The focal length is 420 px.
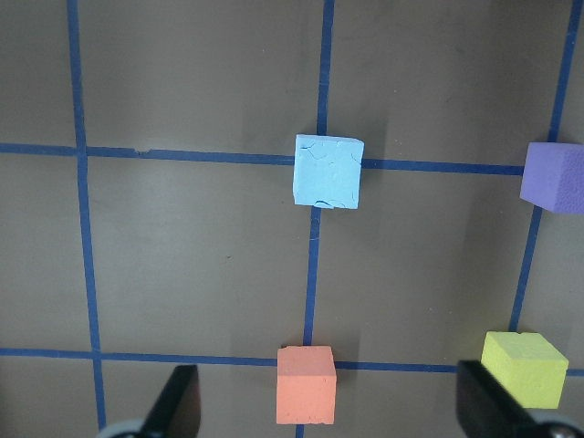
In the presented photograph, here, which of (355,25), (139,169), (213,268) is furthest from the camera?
(213,268)

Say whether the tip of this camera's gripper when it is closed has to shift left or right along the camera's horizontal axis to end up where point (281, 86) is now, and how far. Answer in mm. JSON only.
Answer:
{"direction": "left", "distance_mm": 24}

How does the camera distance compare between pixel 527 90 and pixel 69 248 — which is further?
pixel 69 248

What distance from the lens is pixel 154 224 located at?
45.5 centimetres

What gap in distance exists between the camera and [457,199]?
0.450m

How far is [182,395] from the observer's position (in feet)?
0.409

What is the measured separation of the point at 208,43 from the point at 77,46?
12.7 centimetres

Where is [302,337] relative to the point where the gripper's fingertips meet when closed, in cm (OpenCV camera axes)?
(-0.2, 7.9, 33.1)

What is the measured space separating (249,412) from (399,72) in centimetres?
42.4

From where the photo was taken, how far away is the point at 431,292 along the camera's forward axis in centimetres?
47.8

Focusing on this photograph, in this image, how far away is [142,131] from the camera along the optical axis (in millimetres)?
429

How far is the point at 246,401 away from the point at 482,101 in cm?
42.7

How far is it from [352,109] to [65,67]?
284mm

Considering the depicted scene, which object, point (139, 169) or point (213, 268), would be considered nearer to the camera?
point (139, 169)

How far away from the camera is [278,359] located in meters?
0.471

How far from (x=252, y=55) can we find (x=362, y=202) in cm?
18.5

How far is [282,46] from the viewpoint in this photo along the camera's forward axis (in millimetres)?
409

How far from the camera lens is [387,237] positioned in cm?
46.1

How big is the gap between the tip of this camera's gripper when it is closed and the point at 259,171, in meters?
0.304

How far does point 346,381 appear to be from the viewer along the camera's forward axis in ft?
1.663

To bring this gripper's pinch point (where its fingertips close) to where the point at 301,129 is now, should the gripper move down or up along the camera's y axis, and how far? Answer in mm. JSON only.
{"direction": "up", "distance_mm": 149}

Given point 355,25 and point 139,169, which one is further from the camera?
point 139,169

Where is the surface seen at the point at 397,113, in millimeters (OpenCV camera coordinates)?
(104, -106, 426)

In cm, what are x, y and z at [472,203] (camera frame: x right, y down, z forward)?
(18.9, -1.6, 45.1)

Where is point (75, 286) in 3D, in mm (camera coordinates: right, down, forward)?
(-244, 75, 472)

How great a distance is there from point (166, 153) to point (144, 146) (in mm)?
23

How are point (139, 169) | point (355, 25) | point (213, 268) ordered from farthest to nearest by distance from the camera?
point (213, 268) > point (139, 169) > point (355, 25)
